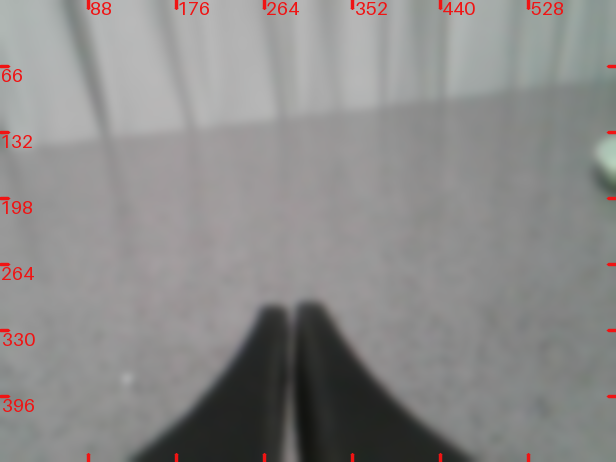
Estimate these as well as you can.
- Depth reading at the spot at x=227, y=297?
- 13.0 inches.
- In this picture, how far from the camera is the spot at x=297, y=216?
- 17.0 inches.
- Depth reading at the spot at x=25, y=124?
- 26.7 inches.
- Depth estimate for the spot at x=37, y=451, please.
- 9.1 inches.
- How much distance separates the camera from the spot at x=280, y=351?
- 3.7 inches.
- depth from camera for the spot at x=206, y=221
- 17.2 inches.
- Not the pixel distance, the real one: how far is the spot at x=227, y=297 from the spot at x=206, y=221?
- 4.8 inches.
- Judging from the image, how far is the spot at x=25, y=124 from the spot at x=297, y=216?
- 18.0 inches.
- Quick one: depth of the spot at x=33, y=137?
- 26.9 inches.
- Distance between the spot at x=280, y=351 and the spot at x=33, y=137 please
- 27.8 inches.
